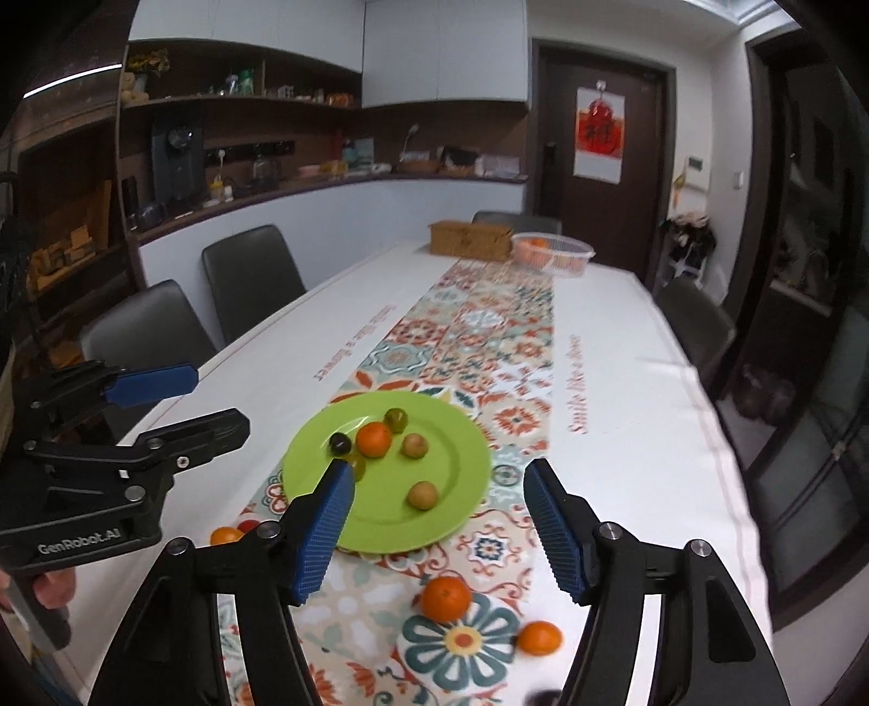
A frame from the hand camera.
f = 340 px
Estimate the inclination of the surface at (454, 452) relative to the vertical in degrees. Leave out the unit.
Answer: 63
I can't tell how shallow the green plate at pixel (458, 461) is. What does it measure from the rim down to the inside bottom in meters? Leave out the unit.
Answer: 0.016
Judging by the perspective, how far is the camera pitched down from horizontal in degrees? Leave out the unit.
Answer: 32
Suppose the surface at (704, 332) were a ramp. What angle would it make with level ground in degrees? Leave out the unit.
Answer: 64
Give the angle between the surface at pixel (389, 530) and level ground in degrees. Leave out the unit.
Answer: 20
